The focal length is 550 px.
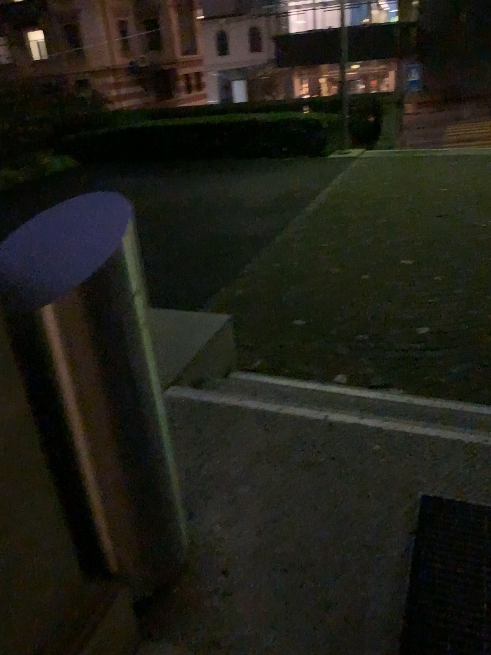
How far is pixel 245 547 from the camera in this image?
163 centimetres

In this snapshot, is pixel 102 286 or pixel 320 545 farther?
pixel 320 545

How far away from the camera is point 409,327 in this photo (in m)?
3.72

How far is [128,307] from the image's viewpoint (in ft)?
3.95

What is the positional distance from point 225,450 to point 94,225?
112 cm

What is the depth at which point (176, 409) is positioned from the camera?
2.35 m

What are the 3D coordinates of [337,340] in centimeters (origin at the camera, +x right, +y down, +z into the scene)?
(62, 13, 363)

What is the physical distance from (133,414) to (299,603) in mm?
686

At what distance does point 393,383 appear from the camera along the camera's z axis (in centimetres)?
305

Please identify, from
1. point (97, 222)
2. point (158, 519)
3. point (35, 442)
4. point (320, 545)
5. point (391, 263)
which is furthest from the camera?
point (391, 263)

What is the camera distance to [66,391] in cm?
115

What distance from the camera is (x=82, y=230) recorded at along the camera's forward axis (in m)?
1.23

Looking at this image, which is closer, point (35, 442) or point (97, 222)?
point (35, 442)

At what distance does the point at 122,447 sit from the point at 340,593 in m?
0.72

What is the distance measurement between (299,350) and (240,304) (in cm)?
92

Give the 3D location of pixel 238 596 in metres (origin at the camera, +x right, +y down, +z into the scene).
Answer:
(-0.02, 0.75, 1.48)

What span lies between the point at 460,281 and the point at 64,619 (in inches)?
156

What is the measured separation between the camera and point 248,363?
11.1ft

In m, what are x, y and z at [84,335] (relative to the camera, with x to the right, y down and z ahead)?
(-0.33, 0.03, 1.12)

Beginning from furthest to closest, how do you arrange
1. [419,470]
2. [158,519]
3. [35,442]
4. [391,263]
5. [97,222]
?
[391,263] → [419,470] → [158,519] → [97,222] → [35,442]

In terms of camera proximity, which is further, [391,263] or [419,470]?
[391,263]

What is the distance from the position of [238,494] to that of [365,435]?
55cm

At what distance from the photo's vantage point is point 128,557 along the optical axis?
1371 mm
